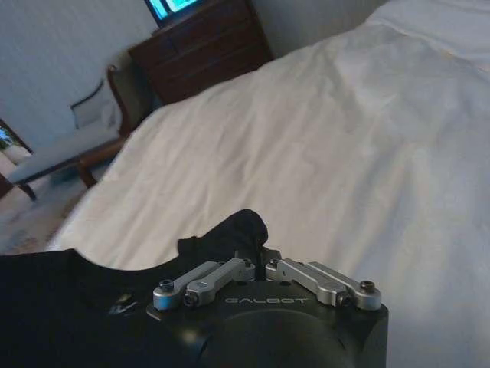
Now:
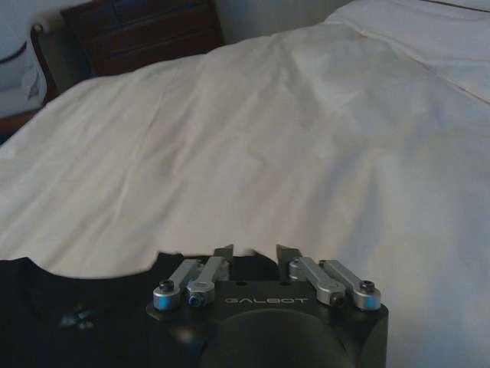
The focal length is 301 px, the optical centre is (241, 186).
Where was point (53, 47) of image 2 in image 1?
[124, 81]
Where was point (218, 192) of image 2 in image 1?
[281, 192]
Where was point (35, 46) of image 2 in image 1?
[111, 83]
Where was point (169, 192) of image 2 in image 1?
[243, 195]
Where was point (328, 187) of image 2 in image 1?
[370, 180]
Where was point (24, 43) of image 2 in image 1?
[101, 81]
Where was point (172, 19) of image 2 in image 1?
[221, 39]
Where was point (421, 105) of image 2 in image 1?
[453, 100]
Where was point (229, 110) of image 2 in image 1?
[283, 123]
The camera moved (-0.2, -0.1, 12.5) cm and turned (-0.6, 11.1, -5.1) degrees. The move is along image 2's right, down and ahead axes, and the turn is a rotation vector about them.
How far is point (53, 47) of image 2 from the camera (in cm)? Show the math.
Same point in image 1: (124, 81)
Lens distortion: small
With the camera's turn undone = (124, 81) rotated by (0.6, -11.1, 5.1) degrees = (61, 53)
Parallax in x = 61 - 53 = 8 px, too small to triangulate
Estimated depth ≈ 233.4 cm
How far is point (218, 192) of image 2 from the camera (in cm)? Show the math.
Same point in image 1: (281, 192)
Lens distortion: small
With the camera's turn undone = (281, 192) rotated by (0.6, -11.1, 5.1) degrees = (222, 190)
Parallax in x = 222 - 218 = 4 px, too small to triangulate
Estimated depth ≈ 44.0 cm
